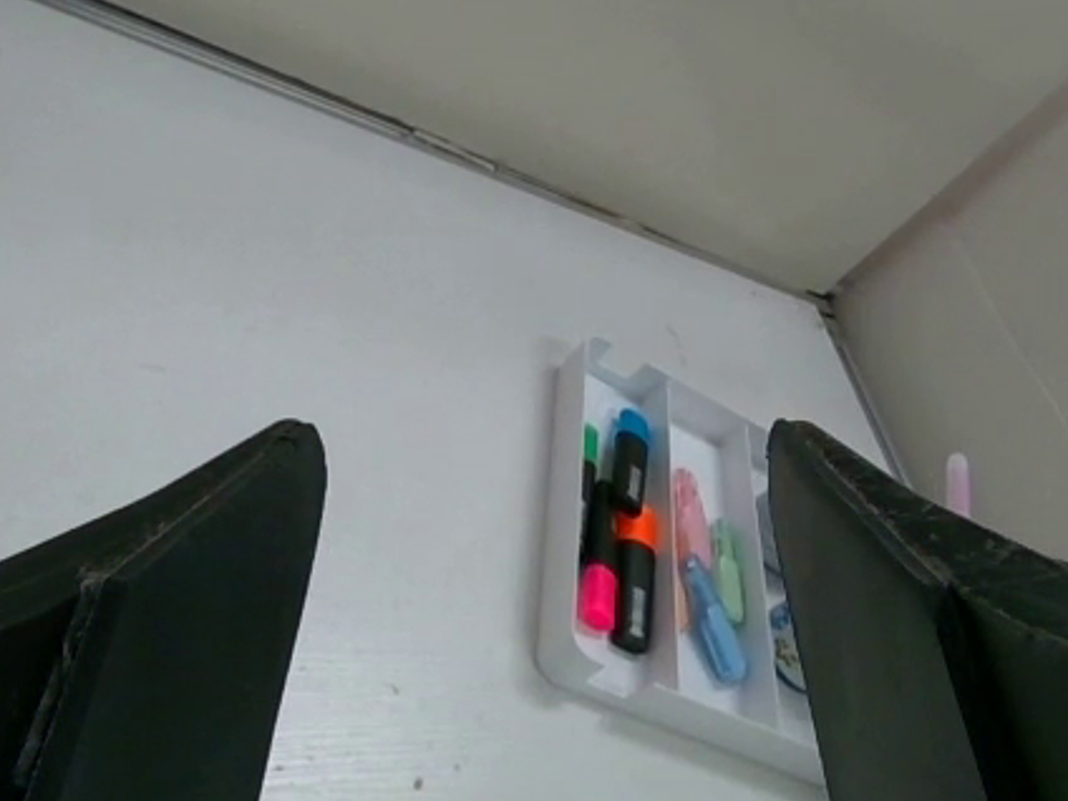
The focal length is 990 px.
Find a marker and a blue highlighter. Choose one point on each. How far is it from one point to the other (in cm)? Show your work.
Marker: at (638, 530), depth ≈ 65.1 cm
Blue highlighter: at (721, 651), depth ≈ 63.4 cm
Difference across the image ≈ 9.1 cm
Depth difference = 65.1 - 63.4 = 1.7 cm
Distance = √(difference across the image² + depth difference²) = √(9.1² + 1.7²) = 9.3 cm
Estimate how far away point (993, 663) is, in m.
0.071
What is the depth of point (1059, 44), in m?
0.921
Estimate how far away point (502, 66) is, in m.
0.792
